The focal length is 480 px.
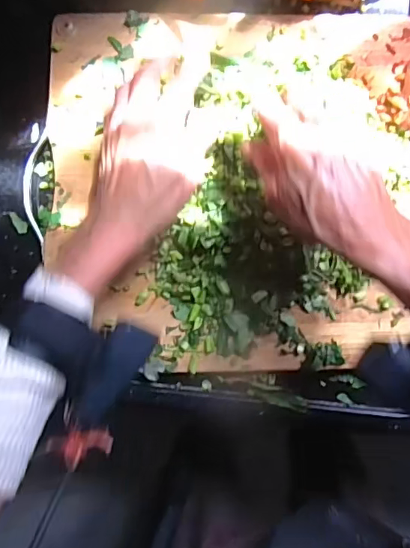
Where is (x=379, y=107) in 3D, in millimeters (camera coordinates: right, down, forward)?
(162, -154, 417)

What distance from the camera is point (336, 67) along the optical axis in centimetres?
41.2

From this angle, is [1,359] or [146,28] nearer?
[1,359]

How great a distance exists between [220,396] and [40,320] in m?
0.203

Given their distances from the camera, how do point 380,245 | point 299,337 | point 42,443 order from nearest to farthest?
1. point 380,245
2. point 42,443
3. point 299,337

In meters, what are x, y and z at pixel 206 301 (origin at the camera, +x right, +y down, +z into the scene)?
(0.002, 0.023, 0.418)

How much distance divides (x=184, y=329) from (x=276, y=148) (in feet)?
0.634

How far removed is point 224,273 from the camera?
40.8 cm

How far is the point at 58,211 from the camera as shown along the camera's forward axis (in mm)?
435

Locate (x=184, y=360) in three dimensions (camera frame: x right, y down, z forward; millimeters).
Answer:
(-16, 74, 426)

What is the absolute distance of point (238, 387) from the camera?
43.7 cm

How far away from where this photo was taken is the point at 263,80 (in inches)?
15.94

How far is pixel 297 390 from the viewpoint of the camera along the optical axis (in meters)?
0.428

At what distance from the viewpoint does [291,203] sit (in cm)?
29.1

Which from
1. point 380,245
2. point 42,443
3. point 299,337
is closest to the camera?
point 380,245

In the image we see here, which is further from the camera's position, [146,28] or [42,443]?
[146,28]

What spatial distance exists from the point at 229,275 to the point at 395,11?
31.2 cm

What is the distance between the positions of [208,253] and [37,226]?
0.160 m

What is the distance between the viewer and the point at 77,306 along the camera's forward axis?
0.308 m

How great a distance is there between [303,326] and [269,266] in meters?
0.065

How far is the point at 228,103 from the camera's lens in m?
0.402

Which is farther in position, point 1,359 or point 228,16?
point 228,16

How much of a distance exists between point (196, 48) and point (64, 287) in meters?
0.265
